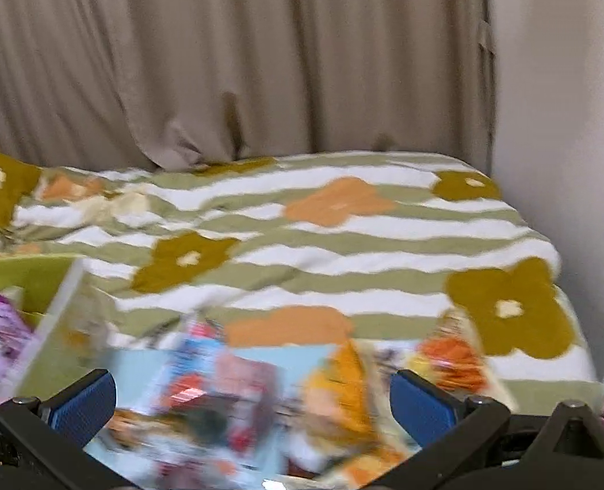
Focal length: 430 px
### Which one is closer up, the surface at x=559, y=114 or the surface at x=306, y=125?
the surface at x=559, y=114

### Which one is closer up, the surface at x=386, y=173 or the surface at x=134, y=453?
the surface at x=134, y=453

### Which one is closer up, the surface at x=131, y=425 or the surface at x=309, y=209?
the surface at x=131, y=425

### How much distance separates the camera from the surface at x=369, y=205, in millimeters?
1057 millimetres

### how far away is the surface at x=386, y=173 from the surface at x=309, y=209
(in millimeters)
273 millimetres

